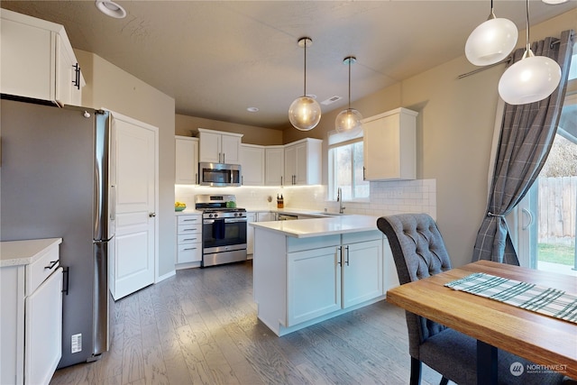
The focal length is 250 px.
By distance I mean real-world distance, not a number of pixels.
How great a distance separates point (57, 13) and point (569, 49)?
13.4ft

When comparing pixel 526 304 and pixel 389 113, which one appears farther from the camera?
pixel 389 113

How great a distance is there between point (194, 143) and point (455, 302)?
4.42 metres

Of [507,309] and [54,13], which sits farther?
[54,13]

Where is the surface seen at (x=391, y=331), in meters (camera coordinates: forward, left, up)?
(2.24, -0.92, -1.24)

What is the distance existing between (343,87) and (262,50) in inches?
53.9

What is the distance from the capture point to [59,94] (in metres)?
1.73

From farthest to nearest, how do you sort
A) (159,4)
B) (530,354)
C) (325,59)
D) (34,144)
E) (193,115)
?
(193,115) > (325,59) > (159,4) > (34,144) > (530,354)

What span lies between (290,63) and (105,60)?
79.3 inches

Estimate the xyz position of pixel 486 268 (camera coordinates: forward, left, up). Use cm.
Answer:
(141, -111, -42)

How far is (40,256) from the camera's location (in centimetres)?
135

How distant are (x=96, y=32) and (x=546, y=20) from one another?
3.92m

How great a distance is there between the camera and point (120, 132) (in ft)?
9.49

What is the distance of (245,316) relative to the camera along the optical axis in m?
2.51

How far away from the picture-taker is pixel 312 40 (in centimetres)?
237

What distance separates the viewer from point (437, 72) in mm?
2893

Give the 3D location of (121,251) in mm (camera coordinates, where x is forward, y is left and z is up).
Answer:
(2904, 1935, -678)

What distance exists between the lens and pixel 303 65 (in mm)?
2861

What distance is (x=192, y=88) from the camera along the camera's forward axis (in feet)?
11.6

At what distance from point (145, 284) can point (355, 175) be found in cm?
343

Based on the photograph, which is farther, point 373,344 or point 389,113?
point 389,113

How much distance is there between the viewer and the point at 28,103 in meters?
1.63

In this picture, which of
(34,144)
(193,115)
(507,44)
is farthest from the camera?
(193,115)
